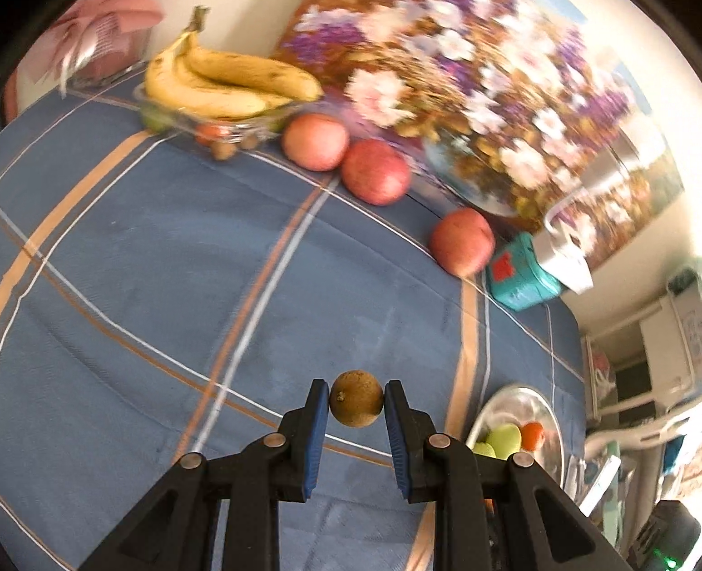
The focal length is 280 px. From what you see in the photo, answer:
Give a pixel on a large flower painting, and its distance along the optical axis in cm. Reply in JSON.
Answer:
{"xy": [484, 98], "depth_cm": 25.0}

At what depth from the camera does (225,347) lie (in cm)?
17.9

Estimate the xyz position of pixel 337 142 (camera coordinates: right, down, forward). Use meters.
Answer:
(-0.015, -0.156, 0.276)

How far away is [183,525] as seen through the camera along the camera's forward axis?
0.116ft

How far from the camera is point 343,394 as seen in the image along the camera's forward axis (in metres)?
0.112

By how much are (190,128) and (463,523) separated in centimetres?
33.1

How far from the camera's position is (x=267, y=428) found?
166 millimetres

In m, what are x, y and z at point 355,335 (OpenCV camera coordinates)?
(0.004, 0.042, 0.229)

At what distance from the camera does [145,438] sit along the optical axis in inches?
4.86

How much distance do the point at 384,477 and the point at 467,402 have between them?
117mm

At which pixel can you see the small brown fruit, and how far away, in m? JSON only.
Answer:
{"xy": [356, 398], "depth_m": 0.111}

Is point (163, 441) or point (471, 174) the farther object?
point (471, 174)

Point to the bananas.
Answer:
(221, 84)

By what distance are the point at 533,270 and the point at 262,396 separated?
330mm

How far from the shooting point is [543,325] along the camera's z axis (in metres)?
0.402

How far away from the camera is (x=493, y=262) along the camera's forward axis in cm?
37.0

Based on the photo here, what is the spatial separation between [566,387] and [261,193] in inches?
22.10

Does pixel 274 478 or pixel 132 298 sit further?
pixel 132 298

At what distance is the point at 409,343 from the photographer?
0.814ft

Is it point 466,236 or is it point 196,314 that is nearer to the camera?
point 196,314
